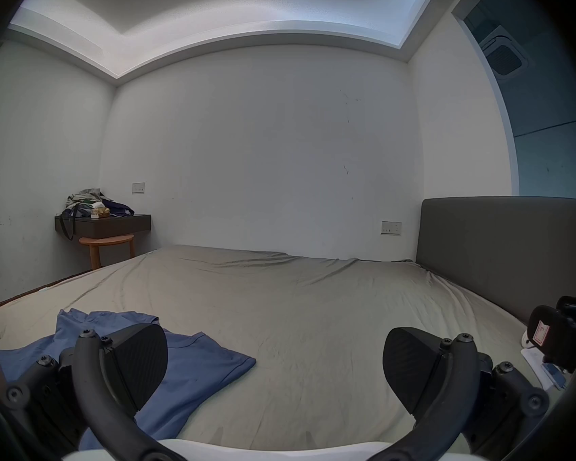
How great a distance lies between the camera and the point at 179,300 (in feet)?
1.985

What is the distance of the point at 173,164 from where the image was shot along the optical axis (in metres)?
1.387

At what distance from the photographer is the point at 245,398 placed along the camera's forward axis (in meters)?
0.269

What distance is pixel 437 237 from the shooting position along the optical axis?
106.7cm

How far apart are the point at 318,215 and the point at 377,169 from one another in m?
0.577

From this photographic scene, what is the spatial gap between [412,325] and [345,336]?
256 mm

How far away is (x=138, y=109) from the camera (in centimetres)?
133.4

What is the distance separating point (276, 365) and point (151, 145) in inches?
76.13

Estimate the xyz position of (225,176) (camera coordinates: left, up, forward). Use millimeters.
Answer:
(469, 416, 1379)

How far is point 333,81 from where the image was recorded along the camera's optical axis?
1246mm

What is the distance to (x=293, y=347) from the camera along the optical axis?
1.458ft

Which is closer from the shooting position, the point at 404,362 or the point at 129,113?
the point at 404,362

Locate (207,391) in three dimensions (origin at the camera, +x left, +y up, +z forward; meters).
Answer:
(0.149, -0.312, 0.264)

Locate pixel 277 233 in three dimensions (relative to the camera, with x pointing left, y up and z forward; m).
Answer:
(0.075, -0.019, 1.410)

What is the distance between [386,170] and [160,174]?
1.864 meters

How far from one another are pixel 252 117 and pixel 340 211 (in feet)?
3.218

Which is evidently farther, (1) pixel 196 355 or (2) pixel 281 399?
(1) pixel 196 355

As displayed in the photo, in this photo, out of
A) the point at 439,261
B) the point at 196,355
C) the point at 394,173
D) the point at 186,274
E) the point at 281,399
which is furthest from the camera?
the point at 394,173

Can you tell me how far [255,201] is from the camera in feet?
4.563

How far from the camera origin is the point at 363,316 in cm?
60.4

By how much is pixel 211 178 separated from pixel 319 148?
0.853m

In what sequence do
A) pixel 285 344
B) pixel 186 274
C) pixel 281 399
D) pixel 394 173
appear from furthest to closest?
pixel 394 173
pixel 186 274
pixel 285 344
pixel 281 399

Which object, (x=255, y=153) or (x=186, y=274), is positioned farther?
(x=255, y=153)
